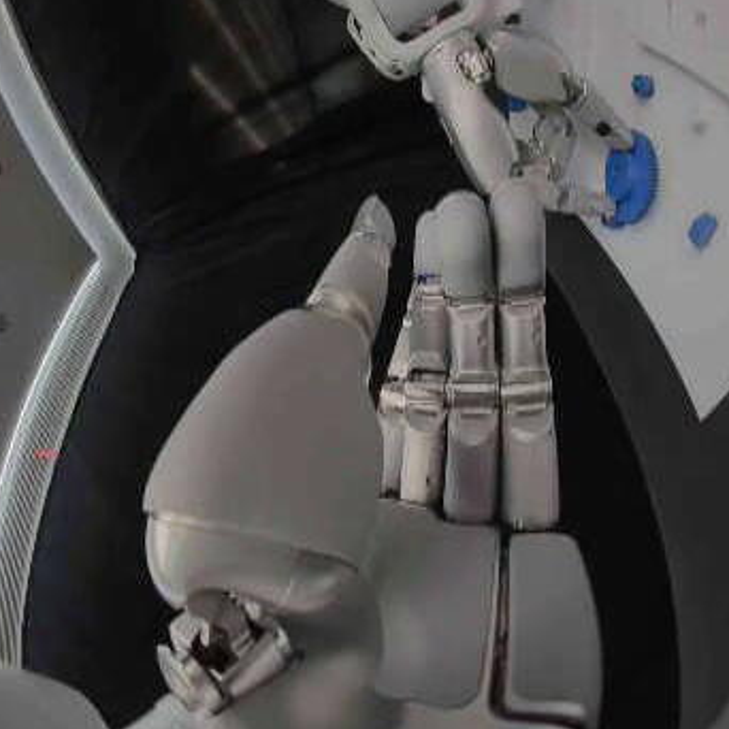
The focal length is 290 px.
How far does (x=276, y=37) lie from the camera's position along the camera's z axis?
0.710 metres

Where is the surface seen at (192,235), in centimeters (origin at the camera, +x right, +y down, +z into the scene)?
(-76.7, -45.3, 109.9)

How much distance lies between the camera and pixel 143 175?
96.4 centimetres

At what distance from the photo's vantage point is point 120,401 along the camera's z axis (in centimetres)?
87.1

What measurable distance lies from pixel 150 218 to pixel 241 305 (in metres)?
0.839

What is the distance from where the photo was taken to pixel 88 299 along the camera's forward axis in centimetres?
98.1

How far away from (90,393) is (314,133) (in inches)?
53.67

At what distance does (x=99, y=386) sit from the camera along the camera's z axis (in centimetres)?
94.7

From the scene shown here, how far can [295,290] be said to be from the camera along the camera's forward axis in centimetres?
80.5

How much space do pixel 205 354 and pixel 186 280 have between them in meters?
0.363

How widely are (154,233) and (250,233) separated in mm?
661

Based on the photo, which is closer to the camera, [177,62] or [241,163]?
[177,62]

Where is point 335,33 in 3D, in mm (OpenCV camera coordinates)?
(-85, -912, 732)

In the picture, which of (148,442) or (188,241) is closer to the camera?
(148,442)

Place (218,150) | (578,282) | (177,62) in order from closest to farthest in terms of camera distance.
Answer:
(578,282) → (177,62) → (218,150)

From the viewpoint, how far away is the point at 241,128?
0.937 metres

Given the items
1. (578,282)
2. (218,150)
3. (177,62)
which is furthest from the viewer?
(218,150)

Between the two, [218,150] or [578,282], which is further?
[218,150]

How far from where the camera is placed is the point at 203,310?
0.898 meters

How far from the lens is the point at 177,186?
1043 millimetres

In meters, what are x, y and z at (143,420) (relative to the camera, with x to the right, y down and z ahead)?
(-0.737, 0.170, 0.800)

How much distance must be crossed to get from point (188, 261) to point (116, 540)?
2.954 ft

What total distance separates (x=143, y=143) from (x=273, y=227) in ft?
2.384
